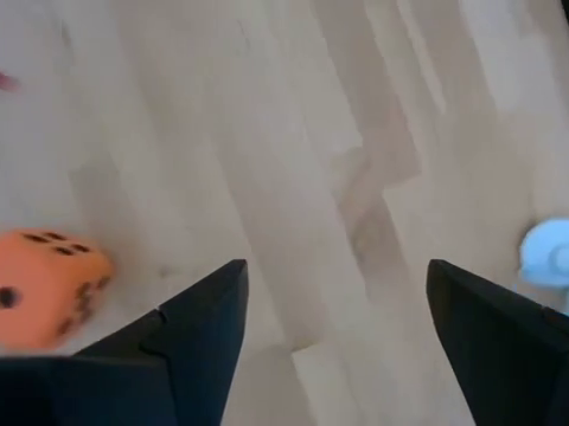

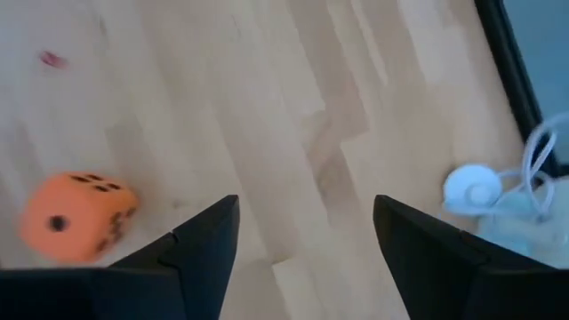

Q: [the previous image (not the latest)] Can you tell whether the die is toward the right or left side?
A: left
